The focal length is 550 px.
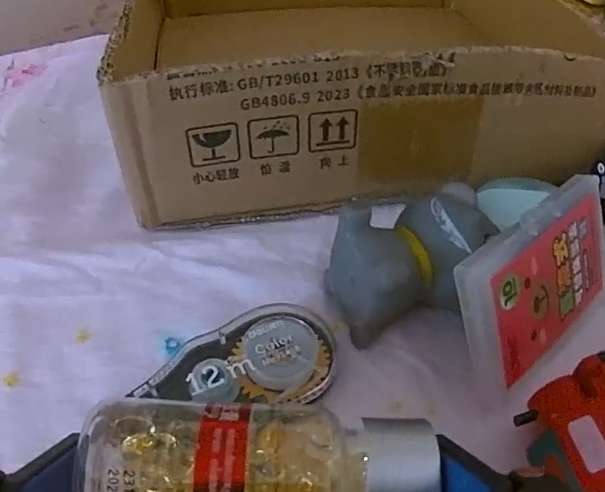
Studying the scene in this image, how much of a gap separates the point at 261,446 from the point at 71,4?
21.26 inches

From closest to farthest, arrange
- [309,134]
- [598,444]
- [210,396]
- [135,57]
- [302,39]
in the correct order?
[598,444] < [210,396] < [309,134] < [135,57] < [302,39]

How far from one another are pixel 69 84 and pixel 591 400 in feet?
1.175

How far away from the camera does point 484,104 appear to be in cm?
22.3

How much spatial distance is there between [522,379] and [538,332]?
0.020 metres

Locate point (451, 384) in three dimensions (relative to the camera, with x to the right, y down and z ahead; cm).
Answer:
(5.5, 4.9, 18.7)

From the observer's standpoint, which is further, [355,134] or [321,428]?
[355,134]

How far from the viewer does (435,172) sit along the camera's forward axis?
0.245m

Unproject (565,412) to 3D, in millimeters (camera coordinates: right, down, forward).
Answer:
(84, 50, 151)

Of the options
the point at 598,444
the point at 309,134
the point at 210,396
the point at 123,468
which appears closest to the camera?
the point at 123,468

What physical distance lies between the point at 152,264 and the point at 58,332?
0.162 feet

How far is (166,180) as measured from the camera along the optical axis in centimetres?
21.9

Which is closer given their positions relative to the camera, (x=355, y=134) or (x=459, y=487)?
(x=459, y=487)

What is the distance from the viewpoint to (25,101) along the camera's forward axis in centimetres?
33.4

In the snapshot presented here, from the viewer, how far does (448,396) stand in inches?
7.25

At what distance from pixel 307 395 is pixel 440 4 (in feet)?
1.264

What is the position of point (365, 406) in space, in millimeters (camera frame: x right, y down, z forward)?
(22, 55, 182)

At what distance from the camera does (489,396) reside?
18.0 cm

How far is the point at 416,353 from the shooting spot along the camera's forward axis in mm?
197

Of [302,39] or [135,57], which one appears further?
[302,39]

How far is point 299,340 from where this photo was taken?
0.189 m

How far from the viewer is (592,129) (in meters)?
0.241

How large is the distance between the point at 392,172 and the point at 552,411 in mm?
127
